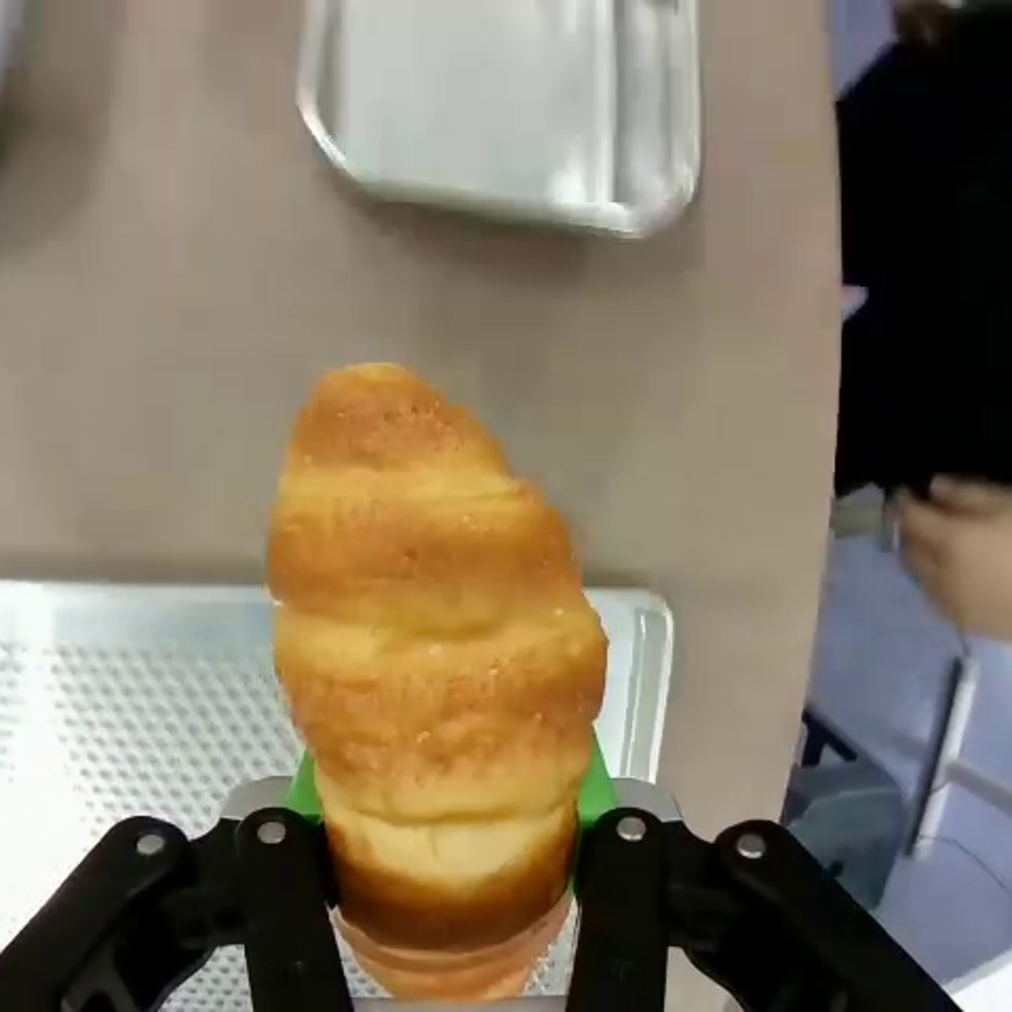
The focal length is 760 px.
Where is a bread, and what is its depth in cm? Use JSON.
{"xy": [439, 641], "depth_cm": 9.9}
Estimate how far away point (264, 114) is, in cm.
24.7
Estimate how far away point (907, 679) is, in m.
1.46
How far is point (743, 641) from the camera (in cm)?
31.5
